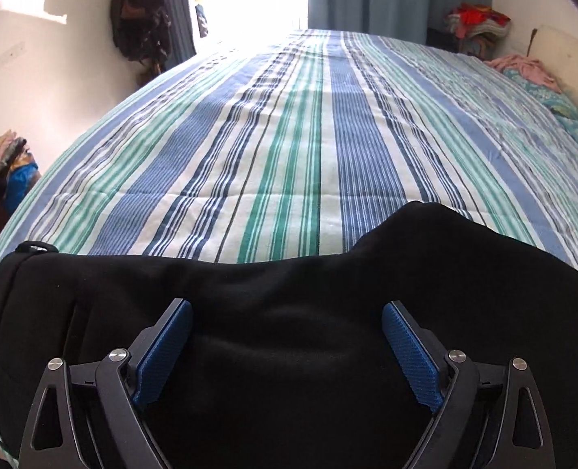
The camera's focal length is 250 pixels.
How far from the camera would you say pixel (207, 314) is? 11.2 centimeters.
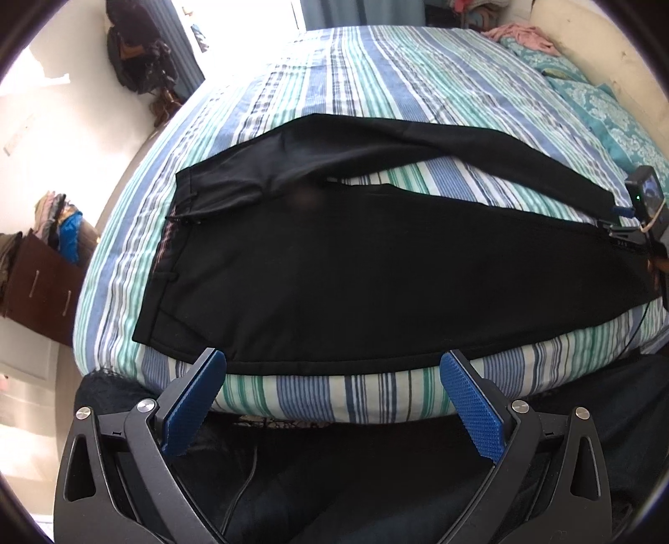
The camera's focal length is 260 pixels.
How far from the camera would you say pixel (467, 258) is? 25.3 centimeters.
